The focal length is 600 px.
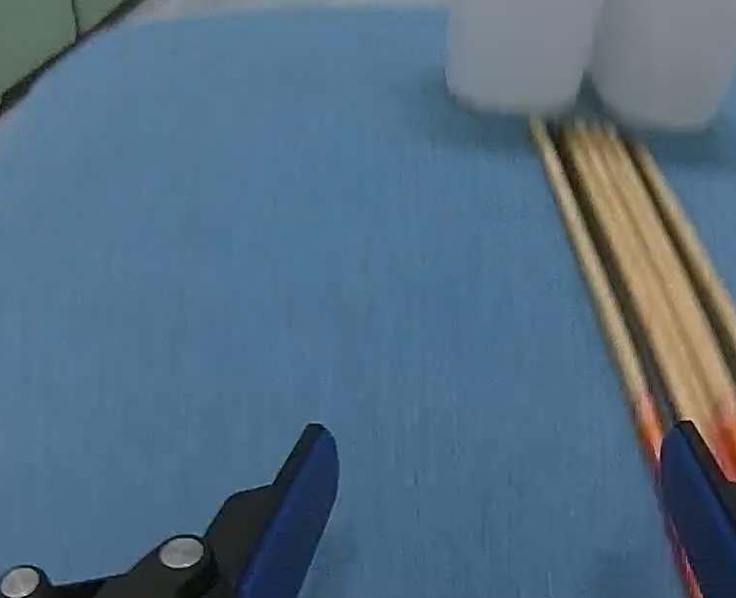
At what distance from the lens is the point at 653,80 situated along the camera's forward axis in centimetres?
24.1

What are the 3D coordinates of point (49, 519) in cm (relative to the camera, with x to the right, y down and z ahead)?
(-9.1, 6.0, 14.1)

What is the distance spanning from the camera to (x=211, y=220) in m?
0.216

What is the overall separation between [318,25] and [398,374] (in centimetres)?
24.4

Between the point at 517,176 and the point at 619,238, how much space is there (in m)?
0.051

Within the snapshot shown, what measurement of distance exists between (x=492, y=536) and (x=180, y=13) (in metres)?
1.809

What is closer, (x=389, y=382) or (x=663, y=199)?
(x=389, y=382)

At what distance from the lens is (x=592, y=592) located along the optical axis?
0.126 metres

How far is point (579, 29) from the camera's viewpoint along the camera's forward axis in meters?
0.227

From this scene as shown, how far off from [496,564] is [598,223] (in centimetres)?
13.3

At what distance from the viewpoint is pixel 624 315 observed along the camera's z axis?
182mm

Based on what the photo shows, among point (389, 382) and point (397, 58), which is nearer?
point (389, 382)

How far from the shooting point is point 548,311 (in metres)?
0.186

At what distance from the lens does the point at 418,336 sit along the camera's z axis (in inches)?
7.11

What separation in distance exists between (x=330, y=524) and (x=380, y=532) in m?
0.013

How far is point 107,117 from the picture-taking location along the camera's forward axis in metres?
0.268

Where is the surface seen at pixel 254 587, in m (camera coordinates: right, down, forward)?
(-0.018, 0.041, 0.078)

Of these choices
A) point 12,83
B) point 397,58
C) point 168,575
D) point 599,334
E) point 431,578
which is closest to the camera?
point 168,575

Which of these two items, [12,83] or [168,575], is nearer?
[168,575]

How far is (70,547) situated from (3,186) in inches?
6.88

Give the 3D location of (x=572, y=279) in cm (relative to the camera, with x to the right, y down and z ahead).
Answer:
(6.9, -0.6, 19.4)

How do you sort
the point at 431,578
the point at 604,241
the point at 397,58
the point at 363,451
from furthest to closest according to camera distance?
the point at 397,58 > the point at 604,241 > the point at 363,451 > the point at 431,578

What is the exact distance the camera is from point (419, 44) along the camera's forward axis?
31.2 centimetres
